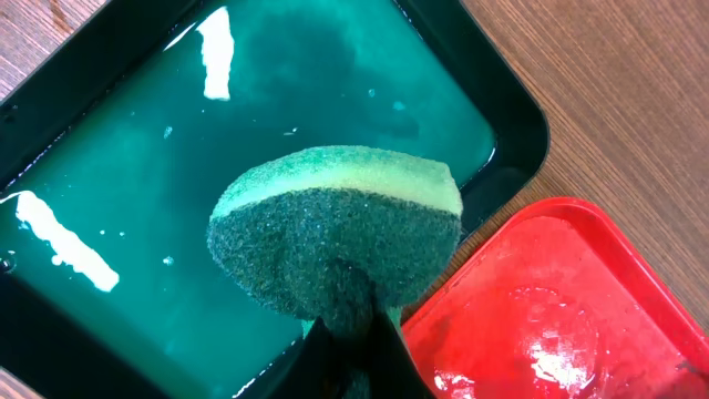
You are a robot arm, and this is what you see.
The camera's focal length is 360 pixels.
Q1. Estimate the distance that separates the sponge located at (337, 239) and the green tray located at (521, 122). In cm, please. Return JSON.
A1. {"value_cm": 15.7}

Q2. width of the sponge located at (337, 239)? In cm, please. Return JSON.
A2. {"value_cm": 5.4}

Q3. What's the range from the camera to the sponge located at (337, 239)? In cm, please. Return JSON.
A3. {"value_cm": 7.6}

